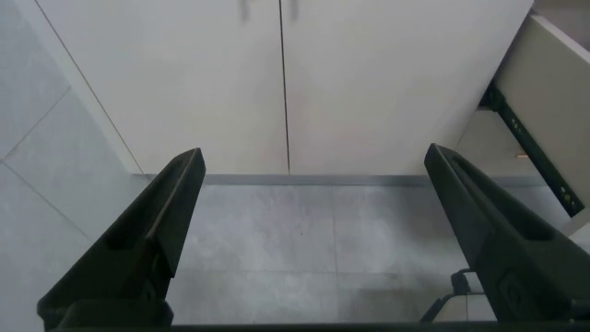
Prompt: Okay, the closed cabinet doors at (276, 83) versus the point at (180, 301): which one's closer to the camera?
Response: the closed cabinet doors at (276, 83)

